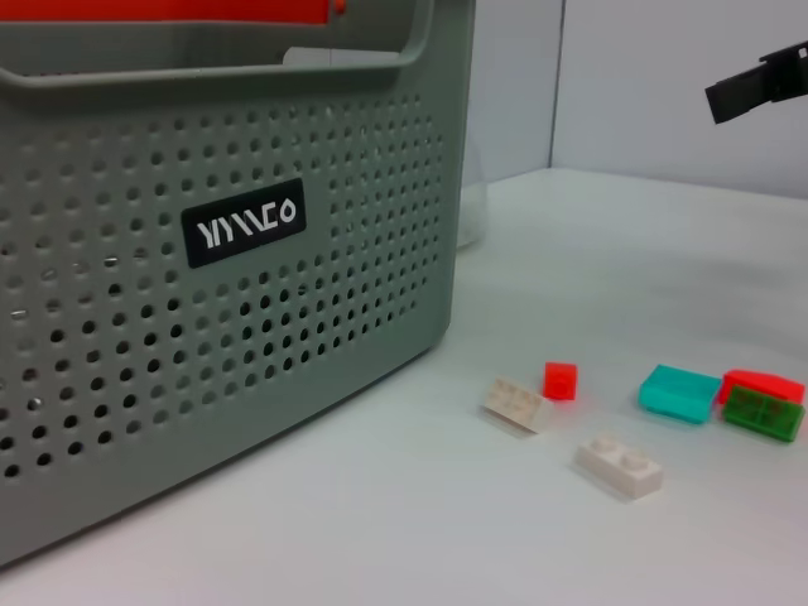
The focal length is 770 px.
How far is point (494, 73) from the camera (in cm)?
83.6
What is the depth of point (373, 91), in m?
0.327
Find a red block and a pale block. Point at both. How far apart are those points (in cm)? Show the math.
Red block: pixel (559, 375), depth ≈ 37.9 cm
Pale block: pixel (514, 403), depth ≈ 35.8 cm
Difference in the image plane ≈ 2.8 cm
Depth difference = 37.9 - 35.8 = 2.1 cm
Distance = sqrt(difference in the image plane^2 + depth difference^2) = sqrt(2.8^2 + 2.1^2) = 3.5 cm
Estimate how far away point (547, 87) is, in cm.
92.7
